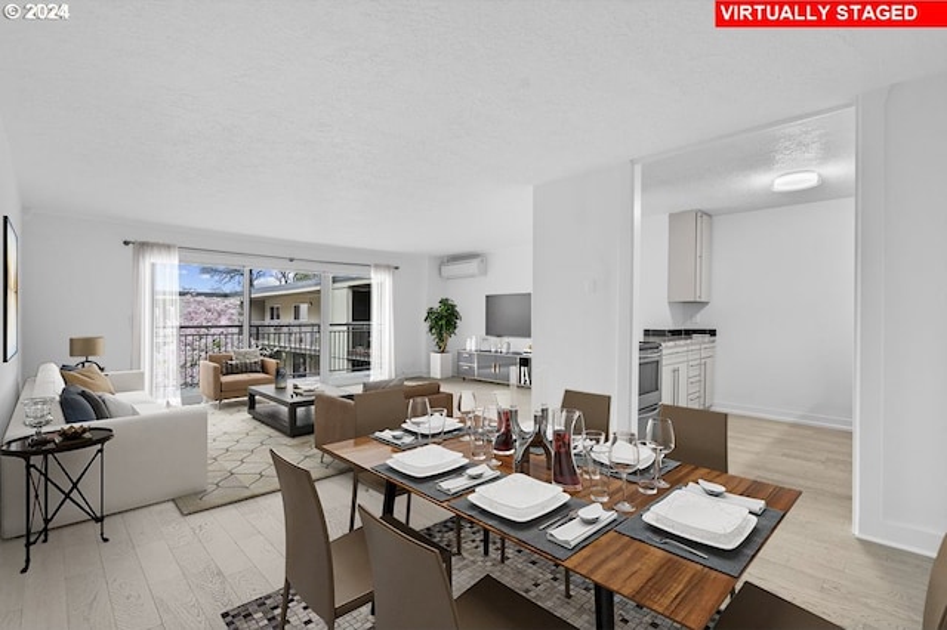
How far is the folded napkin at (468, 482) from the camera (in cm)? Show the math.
Edge pixels: (438, 490), (500, 473)
Real size ≈ 22.2 cm
Size in pixels = √((500 - 438)² + (490 - 473)²) = 64 px
Focal length ≈ 440 px
Distance from the camera = focal length × real size / size in pixels = 440 × 22.2 / 64 = 152.6 cm
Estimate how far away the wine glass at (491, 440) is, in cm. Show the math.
Edge pixels: (490, 406), (494, 467)
Real size ≈ 25.6 cm
Size in pixels = √((494 - 490)² + (467 - 406)²) = 61 px
Distance from the camera = focal length × real size / size in pixels = 440 × 25.6 / 61 = 184.7 cm
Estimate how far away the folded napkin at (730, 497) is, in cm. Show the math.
Edge pixels: (683, 488), (765, 509)
Real size ≈ 26.4 cm
Size in pixels = √((765 - 683)² + (509 - 488)²) = 85 px
Distance from the camera = focal length × real size / size in pixels = 440 × 26.4 / 85 = 136.7 cm
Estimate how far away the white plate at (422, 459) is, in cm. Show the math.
Edge pixels: (386, 463), (468, 461)
Real size ≈ 31.9 cm
Size in pixels = √((468 - 386)² + (463 - 461)²) = 82 px
Distance from the camera = focal length × real size / size in pixels = 440 × 31.9 / 82 = 171.2 cm
